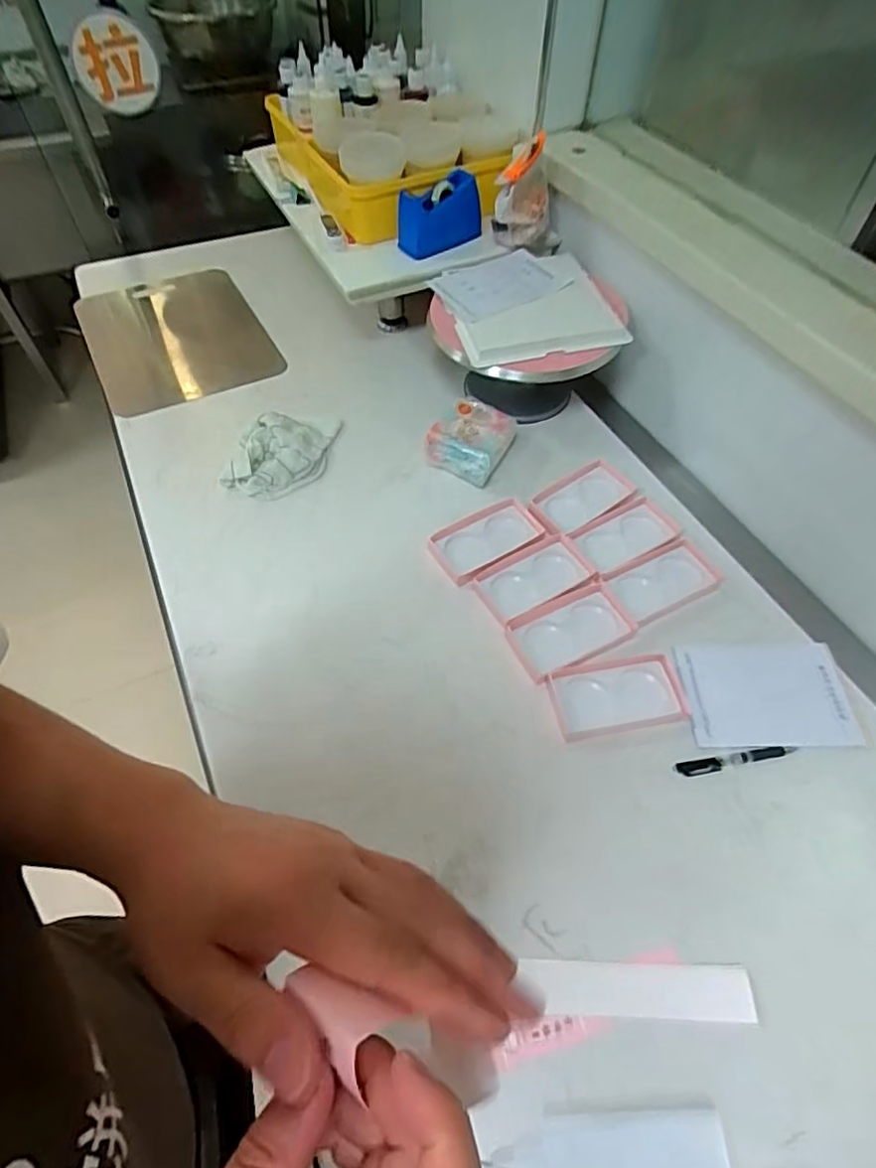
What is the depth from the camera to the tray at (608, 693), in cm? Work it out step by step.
Edges: (552, 707), (678, 684)
Real size parallel to the image plane ≈ 14.7 cm
Size in the image = √((678 − 552)² + (707 − 684)²) = 128 px
Focal length ≈ 600 px
Distance = focal length × real size / size in the image = 600 × 14.7 / 128 = 68.9 cm
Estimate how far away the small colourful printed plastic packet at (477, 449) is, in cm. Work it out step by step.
Edges: (432, 425), (500, 463)
Real size parallel to the image plane ≈ 11.7 cm
Size in the image = √((500 − 432)² + (463 − 425)²) = 78 px
Distance = focal length × real size / size in the image = 600 × 11.7 / 78 = 90.0 cm
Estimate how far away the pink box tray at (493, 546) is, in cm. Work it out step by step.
Edges: (439, 565), (529, 511)
Real size parallel to the image plane ≈ 14.4 cm
Size in the image = √((529 − 439)² + (565 − 511)²) = 105 px
Distance = focal length × real size / size in the image = 600 × 14.4 / 105 = 82.3 cm
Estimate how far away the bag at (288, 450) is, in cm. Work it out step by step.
Edges: (221, 484), (340, 422)
Real size parallel to the image plane ≈ 20.1 cm
Size in the image = √((340 − 221)² + (484 − 422)²) = 134 px
Distance = focal length × real size / size in the image = 600 × 20.1 / 134 = 90.0 cm
